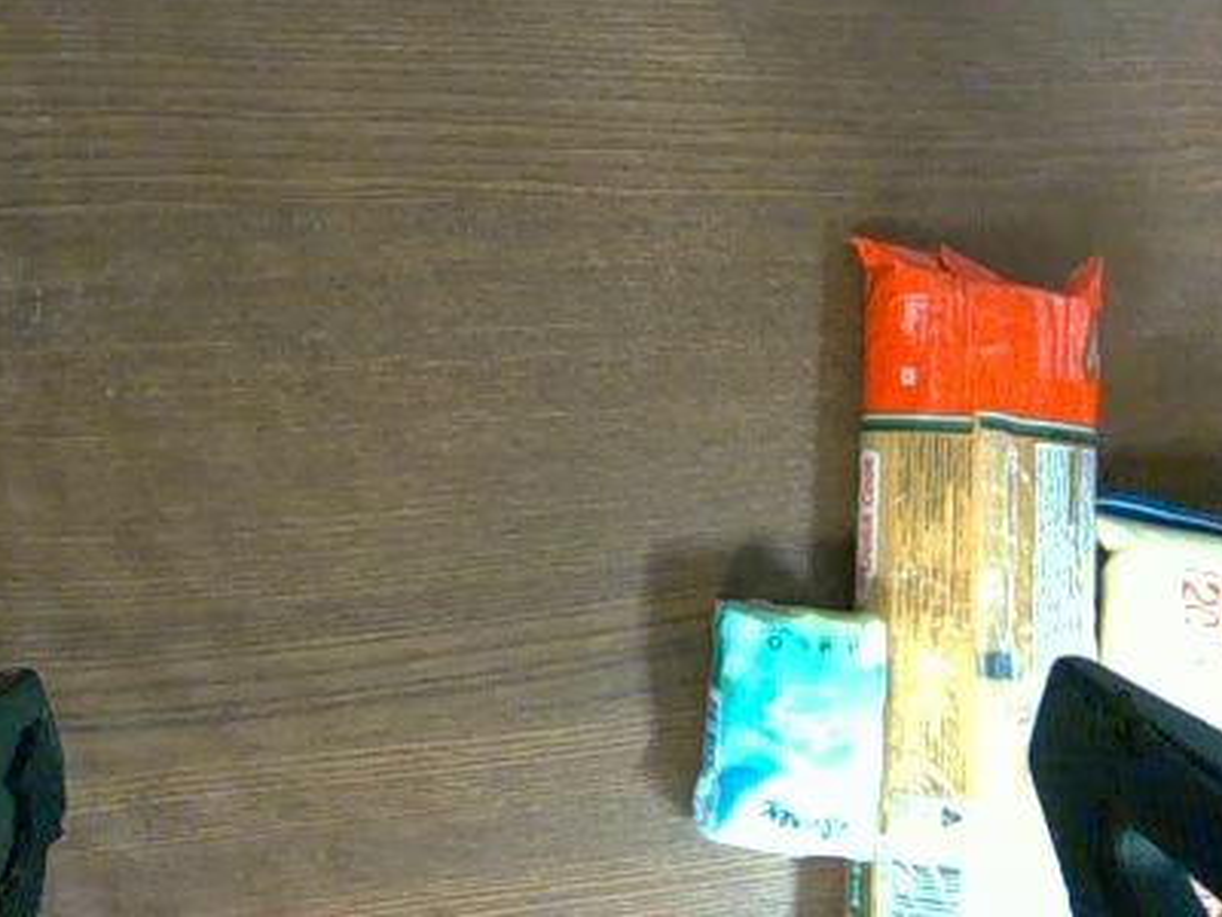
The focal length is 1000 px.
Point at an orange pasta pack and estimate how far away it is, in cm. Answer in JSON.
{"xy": [982, 346], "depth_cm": 33.3}
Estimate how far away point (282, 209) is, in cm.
33.1
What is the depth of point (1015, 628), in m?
0.32
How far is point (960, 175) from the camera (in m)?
0.38
